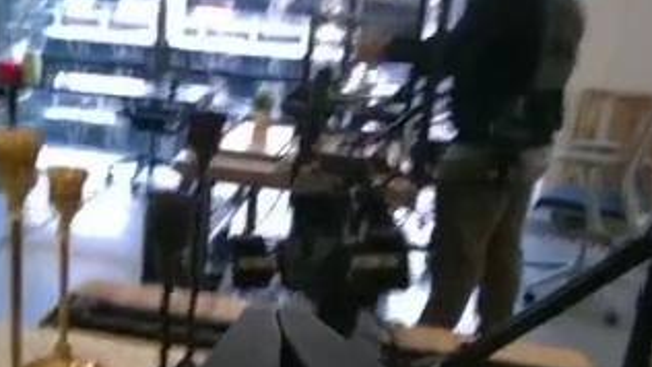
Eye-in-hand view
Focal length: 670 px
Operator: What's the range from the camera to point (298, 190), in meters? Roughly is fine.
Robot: Depth: 0.69 meters.
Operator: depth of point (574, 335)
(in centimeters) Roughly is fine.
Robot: Roughly 338 centimeters.
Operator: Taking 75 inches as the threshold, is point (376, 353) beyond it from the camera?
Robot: No.
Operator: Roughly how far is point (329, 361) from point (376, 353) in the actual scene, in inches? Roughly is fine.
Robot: That's roughly 32 inches.
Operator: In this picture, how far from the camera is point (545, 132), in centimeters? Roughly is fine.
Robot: 228 centimeters.
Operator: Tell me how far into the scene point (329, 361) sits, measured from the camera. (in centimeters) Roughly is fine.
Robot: Looks like 8 centimeters.
